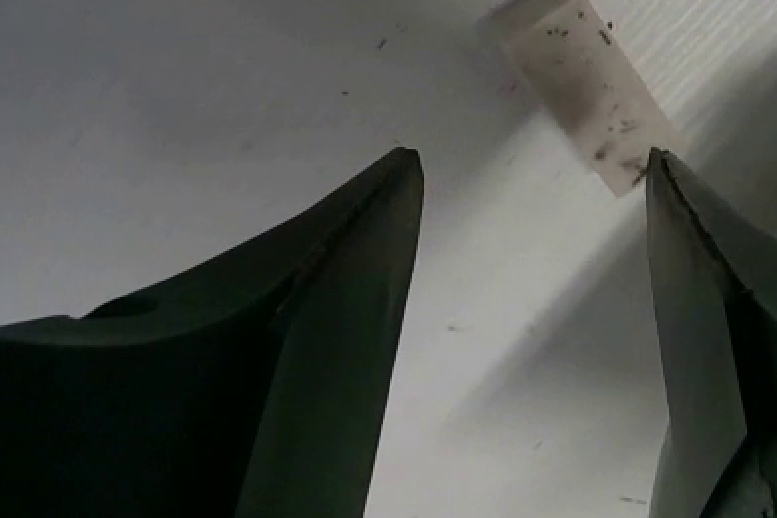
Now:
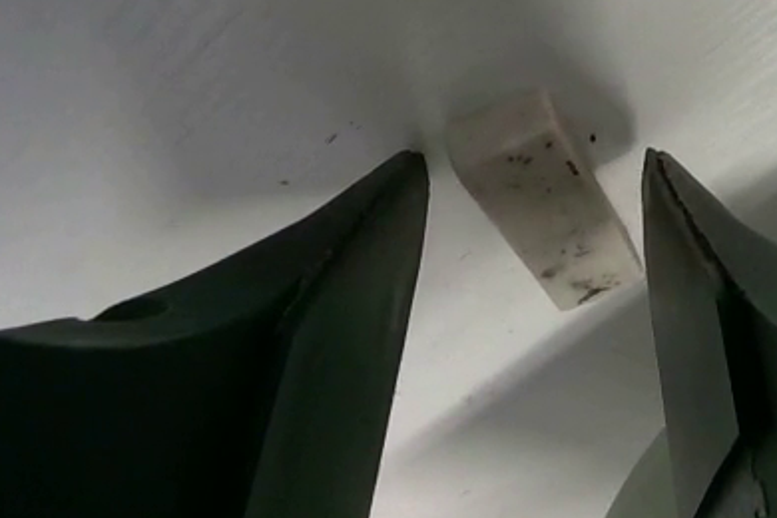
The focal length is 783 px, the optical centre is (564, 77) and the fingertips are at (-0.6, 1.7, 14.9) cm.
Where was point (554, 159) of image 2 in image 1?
[588, 29]
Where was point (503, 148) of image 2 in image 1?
[540, 22]
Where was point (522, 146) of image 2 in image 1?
[558, 18]
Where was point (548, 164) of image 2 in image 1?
[583, 34]
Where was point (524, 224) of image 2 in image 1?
[571, 101]
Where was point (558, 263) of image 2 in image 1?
[607, 142]
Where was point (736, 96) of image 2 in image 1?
out of view
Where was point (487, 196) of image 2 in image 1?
[532, 74]
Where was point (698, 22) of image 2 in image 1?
out of view
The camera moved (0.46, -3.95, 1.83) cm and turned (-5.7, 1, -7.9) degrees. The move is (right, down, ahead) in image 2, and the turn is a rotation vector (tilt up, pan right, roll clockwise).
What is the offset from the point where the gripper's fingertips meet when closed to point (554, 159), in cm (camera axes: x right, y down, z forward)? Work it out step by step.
Match in image 1: (588, 29)
Lens distortion: small
With the camera's turn undone = (588, 29) rotated by (5.7, -1, 7.9) degrees = (586, -47)
Disparity in y = -47 - 159 = -206 px
Pixels from centre = -47 - 77 = -124 px
Depth = (focal length · move down - pixels from centre · move ahead) / disparity = (783 · (-3.95) - (-124) · 1.83) / (-206) = (-3092.85 - (-226.92)) / (-206) = -2865.93 / (-206) = 13.9 cm
Right of the camera = (x - centre x) · depth / focal length = (554 - 564) · 13.9 / 783 = -0.2 cm
Down from the camera = (y - centre y) · depth / focal length = (159 - 77) · 13.9 / 783 = 1.5 cm
Offset = (right, down, depth) - fingertips = (-0.2, 1.5, 13.9) - (-0.6, 1.7, 14.9) = (0.4, -0.2, -1.0) cm
Between the fingers? yes
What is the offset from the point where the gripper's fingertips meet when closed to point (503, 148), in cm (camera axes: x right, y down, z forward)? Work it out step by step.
Match in image 1: (540, 22)
Lens distortion: small
With the camera's turn undone = (540, 22) rotated by (5.7, -1, 7.9) degrees = (539, -61)
Disparity in y = -61 - 148 = -209 px
Pixels from centre = -61 - 77 = -138 px
Depth = (focal length · move down - pixels from centre · move ahead) / disparity = (783 · (-3.95) - (-138) · 1.83) / (-209) = (-3092.85 - (-252.54)) / (-209) = -2840.31 / (-209) = 13.6 cm
Right of the camera = (x - centre x) · depth / focal length = (503 - 564) · 13.6 / 783 = -1.1 cm
Down from the camera = (y - centre y) · depth / focal length = (148 - 77) · 13.6 / 783 = 1.2 cm
Offset = (right, down, depth) - fingertips = (-1.1, 1.2, 13.6) - (-0.6, 1.7, 14.9) = (-0.5, -0.5, -1.3) cm
Between the fingers? maybe
